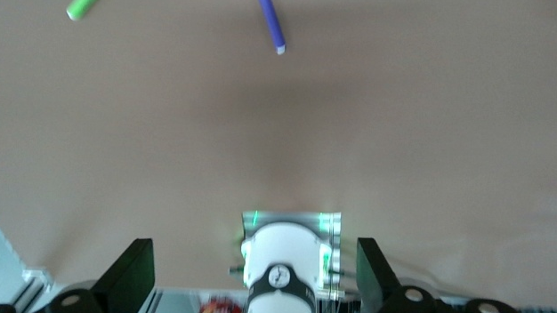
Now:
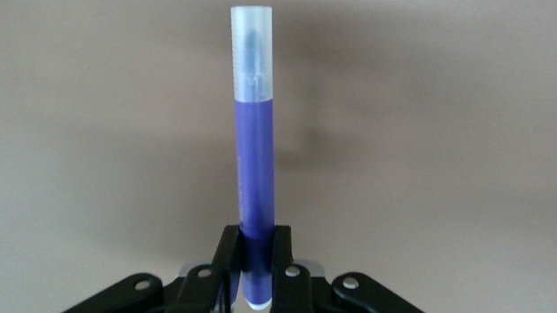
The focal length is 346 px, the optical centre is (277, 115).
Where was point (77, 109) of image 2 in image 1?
[163, 32]
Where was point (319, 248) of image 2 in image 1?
[308, 78]
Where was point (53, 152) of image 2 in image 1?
[155, 63]
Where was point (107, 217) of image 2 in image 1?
[190, 96]
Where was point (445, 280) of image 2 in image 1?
[381, 77]
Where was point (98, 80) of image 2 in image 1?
[171, 12]
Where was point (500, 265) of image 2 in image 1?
[405, 57]
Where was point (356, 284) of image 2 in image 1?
on the gripper
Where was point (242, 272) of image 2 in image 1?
on the gripper
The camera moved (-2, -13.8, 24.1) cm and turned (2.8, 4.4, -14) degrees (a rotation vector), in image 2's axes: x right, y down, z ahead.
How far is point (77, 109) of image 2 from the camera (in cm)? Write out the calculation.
Match in image 1: (163, 32)
Lens distortion: small
With the camera's turn undone = (163, 32) rotated by (-2.8, -4.4, 14) degrees = (157, 19)
Disparity in y = 19 - 109 = -90 px
Pixels from centre = 19 - 115 = -96 px
Depth = (focal length · move down - pixels from centre · move ahead) / disparity = (346 · (-13.8) - (-96) · 24.1) / (-90) = (-4774.8 - (-2313.6)) / (-90) = -2461.2 / (-90) = 27.3 cm
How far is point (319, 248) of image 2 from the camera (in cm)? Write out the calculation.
Match in image 1: (308, 78)
Lens distortion: small
With the camera's turn undone = (308, 78) rotated by (-2.8, -4.4, 14) degrees = (287, 100)
Disparity in y = 100 - 248 = -148 px
Pixels from centre = 100 - 115 = -15 px
Depth = (focal length · move down - pixels from centre · move ahead) / disparity = (346 · (-13.8) - (-15) · 24.1) / (-148) = (-4774.8 - (-361.5)) / (-148) = -4413.3 / (-148) = 29.8 cm
